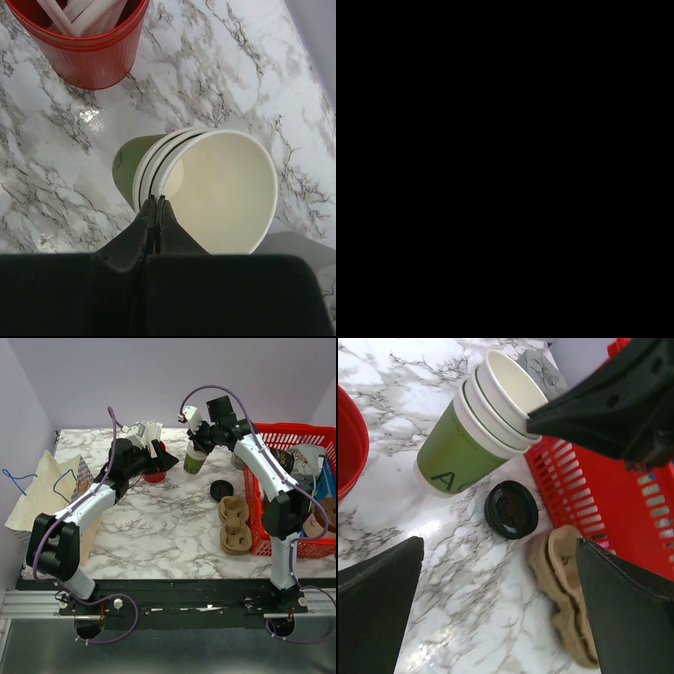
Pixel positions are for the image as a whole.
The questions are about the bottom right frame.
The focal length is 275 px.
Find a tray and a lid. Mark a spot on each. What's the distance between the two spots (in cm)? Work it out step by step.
Tray: pixel (564, 576), depth ≈ 38.6 cm
Lid: pixel (512, 510), depth ≈ 43.8 cm
Difference across the image ≈ 11.9 cm
Depth difference = 43.8 - 38.6 = 5.2 cm
Distance = sqrt(difference across the image^2 + depth difference^2) = sqrt(11.9^2 + 5.2^2) = 13.0 cm
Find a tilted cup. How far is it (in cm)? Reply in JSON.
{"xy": [459, 450], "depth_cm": 25.5}
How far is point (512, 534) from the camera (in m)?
0.418
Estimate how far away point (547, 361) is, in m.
0.466
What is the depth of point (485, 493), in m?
0.438
